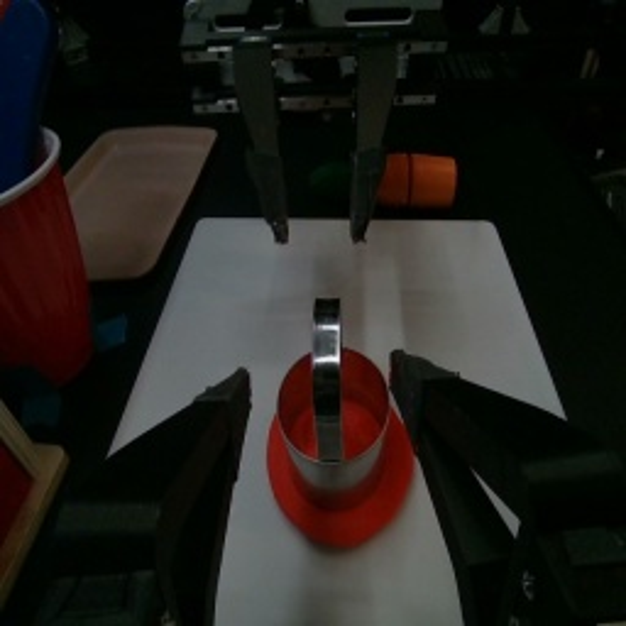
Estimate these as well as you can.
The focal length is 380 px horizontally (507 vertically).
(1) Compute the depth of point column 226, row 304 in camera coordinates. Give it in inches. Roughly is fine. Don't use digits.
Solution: eleven inches
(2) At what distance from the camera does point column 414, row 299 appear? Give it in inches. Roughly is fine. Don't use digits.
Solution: eleven inches
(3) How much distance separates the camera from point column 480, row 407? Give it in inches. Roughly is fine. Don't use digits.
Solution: four inches
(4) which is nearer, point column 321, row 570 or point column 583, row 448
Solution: point column 583, row 448
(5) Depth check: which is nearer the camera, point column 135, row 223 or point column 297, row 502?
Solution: point column 297, row 502
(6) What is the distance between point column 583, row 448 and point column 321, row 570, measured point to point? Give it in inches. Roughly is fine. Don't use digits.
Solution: five inches
